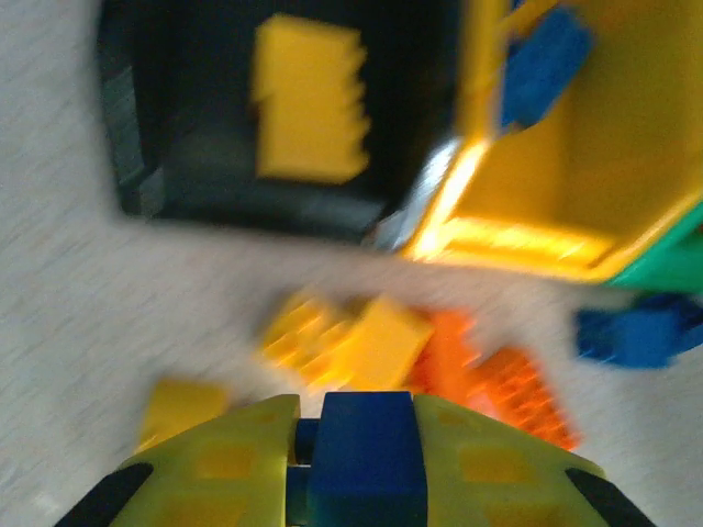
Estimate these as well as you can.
How big is the sideways gap from the hand to the yellow lego located at x=305, y=88, and which way? In inches, please.
0.9 inches to the left
tell me up or down in the wrist image to point at the small blue lego located at x=547, y=59
up
lateral delta fingertips to the small blue lego located at x=547, y=59
In inches, please.
4.0 inches to the right
Is the gripper going to be short of the small blue lego located at x=547, y=59 even after moving 5 inches in the direction it points? (yes/no)
yes
whats the distance gripper tips -> the yellow bin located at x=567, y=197
In inches, please.
8.4 inches
What's the forward offset of the yellow lego located at x=305, y=88 from the fingertips along the tool axis? In inches, please.
5.0 inches
Estimate the vertical offset, in the tool frame, from the end-effector axis to the yellow lego located at x=305, y=88. In inches, please.
2.2 inches up
